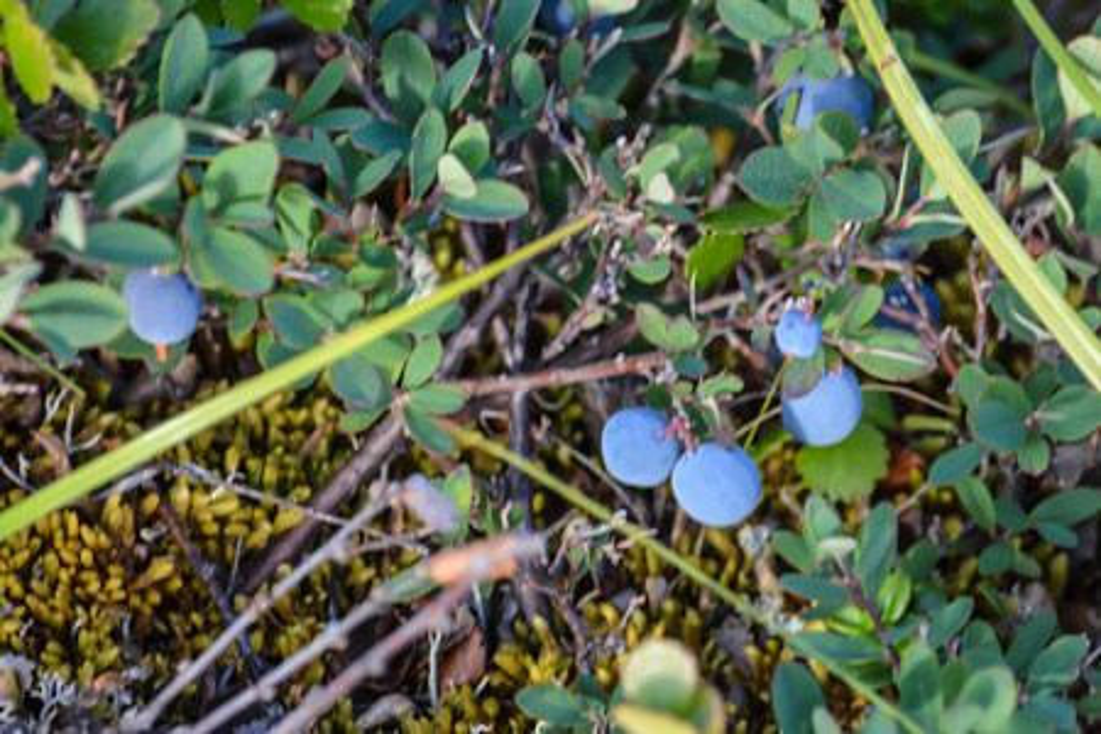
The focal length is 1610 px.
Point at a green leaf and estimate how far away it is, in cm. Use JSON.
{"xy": [123, 245], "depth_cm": 12.6}
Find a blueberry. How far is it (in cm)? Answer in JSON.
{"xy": [828, 99], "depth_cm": 16.8}
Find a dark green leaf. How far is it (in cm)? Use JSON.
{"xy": [74, 316], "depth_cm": 12.4}
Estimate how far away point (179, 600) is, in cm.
15.9
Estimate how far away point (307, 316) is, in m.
0.14
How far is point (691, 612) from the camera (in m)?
0.16
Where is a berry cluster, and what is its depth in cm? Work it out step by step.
Position in the image: (691, 470)
Opposite edges: (605, 429), (757, 502)
Size in the image = sqrt((757 - 605)^2 + (502 - 429)^2) = 169 px
Real size: about 1.5 cm
Depth = focal length * real size / size in the image = 1610 * 1.5 / 169 = 14.3 cm
